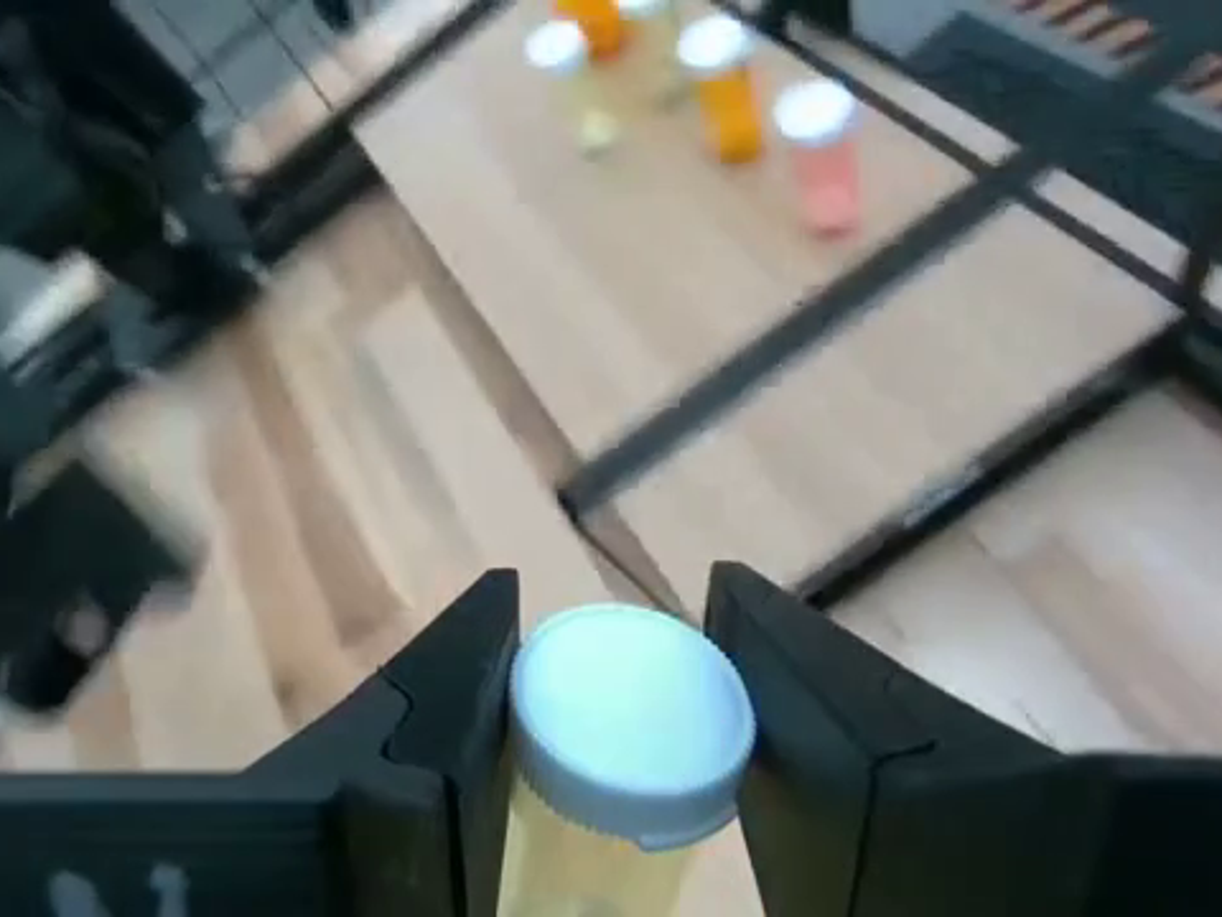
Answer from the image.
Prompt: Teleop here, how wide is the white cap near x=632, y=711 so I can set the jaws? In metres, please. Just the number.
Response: 0.023

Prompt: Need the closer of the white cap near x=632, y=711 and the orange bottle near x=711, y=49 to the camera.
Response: white cap

